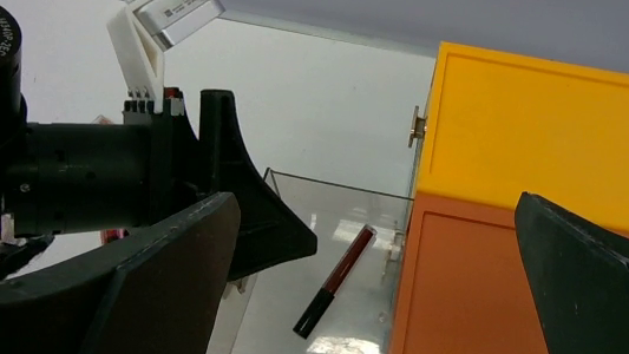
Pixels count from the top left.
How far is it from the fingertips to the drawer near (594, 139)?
12.0 inches.
